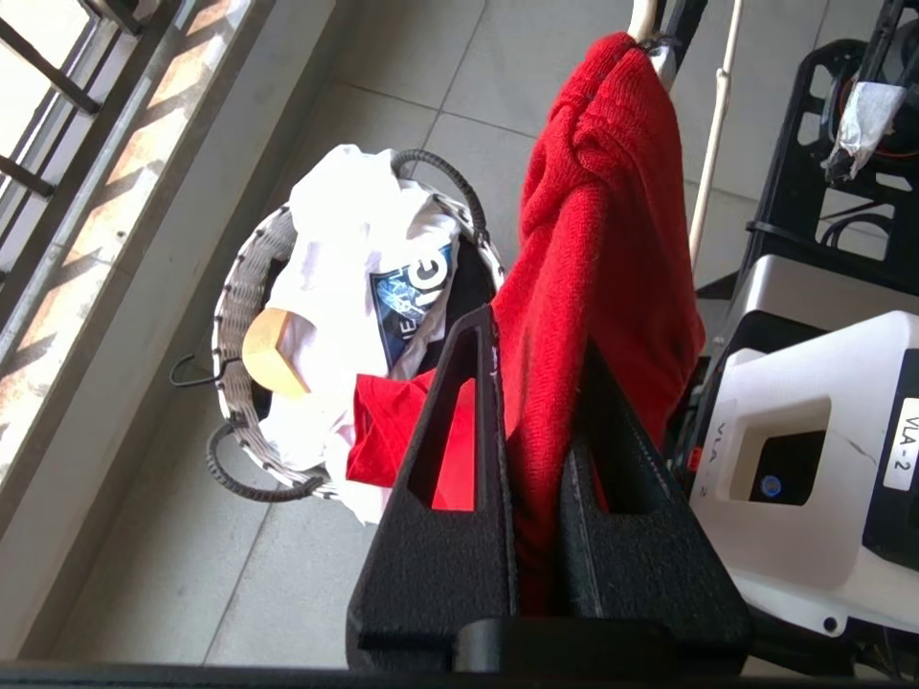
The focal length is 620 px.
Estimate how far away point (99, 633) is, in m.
1.028
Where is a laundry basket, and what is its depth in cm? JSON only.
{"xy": [264, 252], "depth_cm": 78.9}
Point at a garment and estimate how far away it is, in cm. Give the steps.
Position in the image: (362, 283)
Edge pixels: (323, 464), (391, 152)
Span in pixels = √((391 − 323)² + (464 − 152)²) = 319 px
Real span ≈ 37.6 cm
Depth = focal length × real span ÷ span in pixels = 620 × 37.6 ÷ 319 = 73.1 cm
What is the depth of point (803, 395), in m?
0.369
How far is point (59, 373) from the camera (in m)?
0.827
